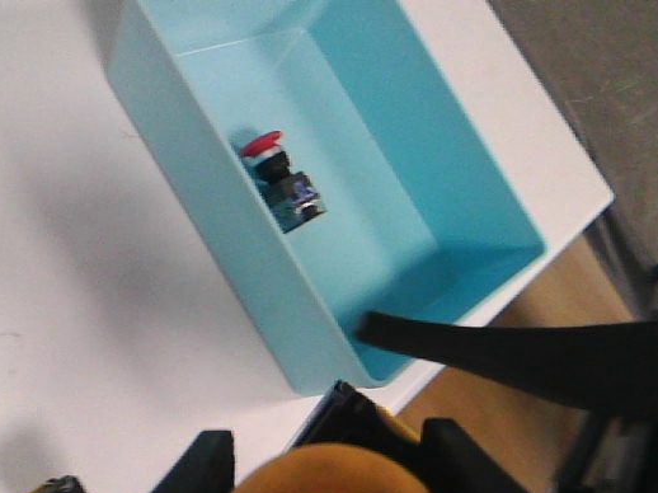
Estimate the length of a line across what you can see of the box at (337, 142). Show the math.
Actual size ~ 25.7 cm
Endpoints: (197, 227), (443, 79)
Apparent size = sqrt((443 - 197)**2 + (227 - 79)**2) = 287 px
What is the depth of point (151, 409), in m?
0.45
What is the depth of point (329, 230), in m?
0.58
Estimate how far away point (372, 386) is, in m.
0.42
